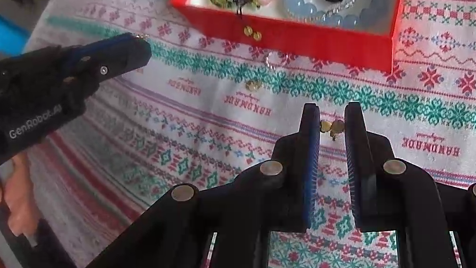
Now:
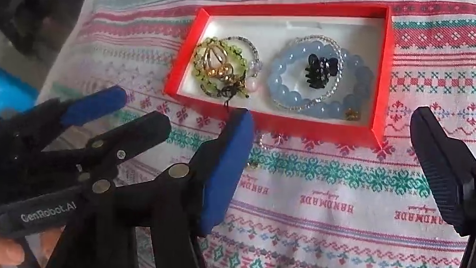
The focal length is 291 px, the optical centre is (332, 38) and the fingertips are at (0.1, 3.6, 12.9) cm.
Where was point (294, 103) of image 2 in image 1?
[309, 15]
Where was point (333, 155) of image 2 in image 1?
[342, 76]
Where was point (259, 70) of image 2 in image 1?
out of view
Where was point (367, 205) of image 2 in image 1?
[374, 129]
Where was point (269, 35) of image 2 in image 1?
out of view
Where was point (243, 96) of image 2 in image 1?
[254, 7]
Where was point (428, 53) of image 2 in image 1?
out of view
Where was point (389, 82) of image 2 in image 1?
[402, 9]
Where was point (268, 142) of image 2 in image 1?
[275, 61]
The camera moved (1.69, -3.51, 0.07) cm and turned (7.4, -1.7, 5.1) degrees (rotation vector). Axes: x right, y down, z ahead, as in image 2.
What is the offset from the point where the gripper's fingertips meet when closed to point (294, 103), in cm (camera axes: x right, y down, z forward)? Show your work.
In image 1: (309, 15)
Lens distortion: small
With the camera's turn undone = (309, 15) rotated by (-7.4, 1.7, -5.1) degrees = (317, 54)
Parallax in y = 54 - 103 = -49 px
Pixels from centre = 54 - 38 = 16 px
Depth = (focal length × move down - pixels from centre × move ahead) / parallax = (291 × (-3.51) - 16 × 0.07) / (-49) = (-1021.41 - 1.12) / (-49) = -1022.53 / (-49) = 20.9 cm
Right of the camera ≈ -2.8 cm
Down from the camera ≈ 4.8 cm
From the fingertips = (right, down, depth) - fingertips = (-2.8, 4.8, 20.9) - (0.1, 3.6, 12.9) = (-2.9, 1.2, 8.0) cm
Between the fingers? no
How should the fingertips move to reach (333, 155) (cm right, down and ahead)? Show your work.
In image 1: (342, 76)
Lens distortion: too large to triangulate
Estimated depth ≈ 21.1 cm
Right of the camera ≈ 0.1 cm
Down from the camera ≈ 9.0 cm
From the fingertips = (right, down, depth) - fingertips = (0.1, 9.0, 21.1) - (0.1, 3.6, 12.9) = (0.0, 5.4, 8.2) cm
Between the fingers? no
